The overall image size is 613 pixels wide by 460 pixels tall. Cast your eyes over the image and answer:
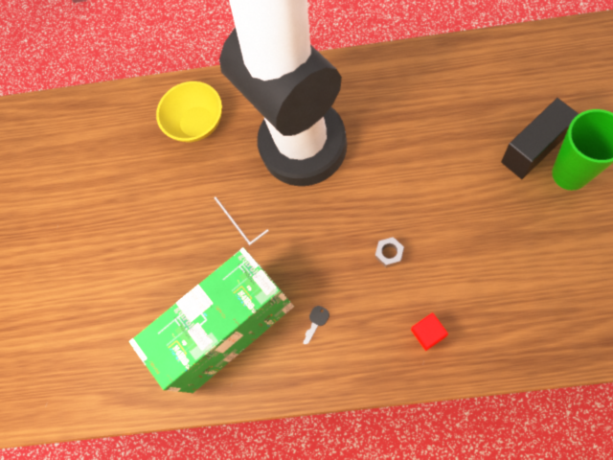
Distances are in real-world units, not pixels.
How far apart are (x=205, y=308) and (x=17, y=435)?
306 millimetres

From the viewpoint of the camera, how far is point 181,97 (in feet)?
2.65

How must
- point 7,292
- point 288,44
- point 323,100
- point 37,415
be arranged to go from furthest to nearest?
point 7,292, point 37,415, point 323,100, point 288,44

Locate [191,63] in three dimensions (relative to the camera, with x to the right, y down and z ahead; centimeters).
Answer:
(-34.9, -50.4, 172.3)

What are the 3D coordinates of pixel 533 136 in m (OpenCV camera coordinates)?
(0.280, -0.115, 0.674)

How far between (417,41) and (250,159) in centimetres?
29.6

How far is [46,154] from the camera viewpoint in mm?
832

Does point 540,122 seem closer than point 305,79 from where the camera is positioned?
No

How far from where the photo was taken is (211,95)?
0.80m

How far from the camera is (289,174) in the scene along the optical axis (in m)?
0.73

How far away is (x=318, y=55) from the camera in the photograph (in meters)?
0.58

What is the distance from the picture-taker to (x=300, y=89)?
0.56 meters

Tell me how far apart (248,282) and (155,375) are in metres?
0.14

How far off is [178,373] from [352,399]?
0.674 ft

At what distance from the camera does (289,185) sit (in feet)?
2.50

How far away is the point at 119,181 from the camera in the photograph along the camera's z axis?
0.80m

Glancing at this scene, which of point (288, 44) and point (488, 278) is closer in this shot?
point (288, 44)
